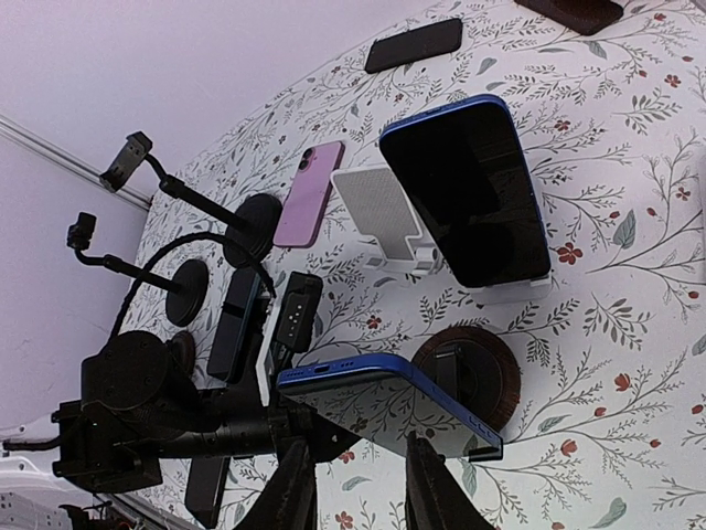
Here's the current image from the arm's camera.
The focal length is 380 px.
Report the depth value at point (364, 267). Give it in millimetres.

roughly 370 mm

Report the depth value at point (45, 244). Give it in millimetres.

roughly 666 mm

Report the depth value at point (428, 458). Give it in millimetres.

roughly 79 mm

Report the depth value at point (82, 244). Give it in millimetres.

roughly 416 mm

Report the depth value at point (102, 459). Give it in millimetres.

roughly 210 mm

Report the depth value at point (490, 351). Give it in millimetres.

roughly 255 mm

